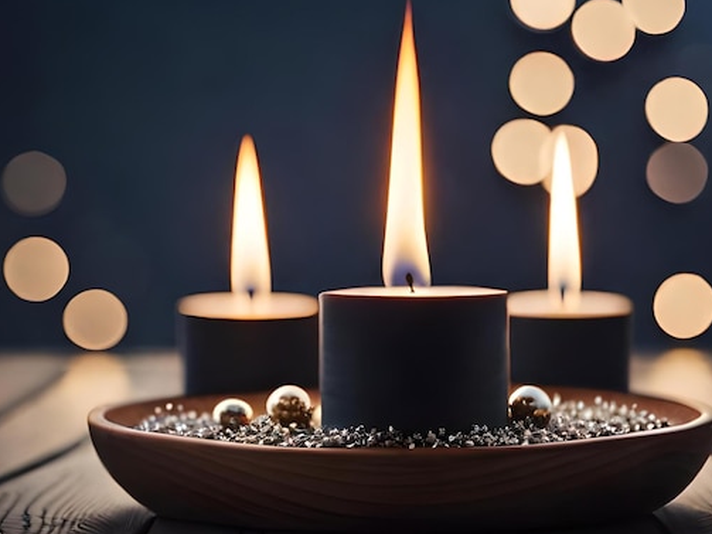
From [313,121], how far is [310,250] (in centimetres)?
22

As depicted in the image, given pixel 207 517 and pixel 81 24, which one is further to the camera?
pixel 81 24

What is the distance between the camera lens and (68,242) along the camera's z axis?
193cm

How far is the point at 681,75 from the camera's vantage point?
1.91m

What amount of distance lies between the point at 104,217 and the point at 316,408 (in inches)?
50.1

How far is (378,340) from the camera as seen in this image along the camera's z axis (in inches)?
22.3

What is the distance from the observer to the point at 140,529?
58 centimetres

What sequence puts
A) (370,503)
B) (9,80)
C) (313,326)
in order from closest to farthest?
(370,503) < (313,326) < (9,80)

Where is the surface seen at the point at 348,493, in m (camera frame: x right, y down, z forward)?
(0.00, 0.10, 0.50)

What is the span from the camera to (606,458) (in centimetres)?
52

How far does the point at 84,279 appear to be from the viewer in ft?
6.37

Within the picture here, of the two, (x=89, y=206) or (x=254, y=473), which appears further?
(x=89, y=206)

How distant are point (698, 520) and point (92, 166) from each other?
4.87 feet

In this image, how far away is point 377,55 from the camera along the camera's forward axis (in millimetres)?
1884

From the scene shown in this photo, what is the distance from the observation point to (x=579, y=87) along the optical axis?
1.91m

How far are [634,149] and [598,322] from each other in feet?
3.63

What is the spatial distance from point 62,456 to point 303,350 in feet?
0.63

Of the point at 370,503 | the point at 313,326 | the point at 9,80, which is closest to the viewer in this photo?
the point at 370,503

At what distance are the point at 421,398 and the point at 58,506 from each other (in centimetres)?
23

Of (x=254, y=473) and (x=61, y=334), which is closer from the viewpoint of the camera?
(x=254, y=473)

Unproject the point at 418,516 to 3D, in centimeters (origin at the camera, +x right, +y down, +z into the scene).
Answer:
(3, 11, 51)

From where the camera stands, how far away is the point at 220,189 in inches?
75.1

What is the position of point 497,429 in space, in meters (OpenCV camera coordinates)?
(0.07, 0.08, 0.59)
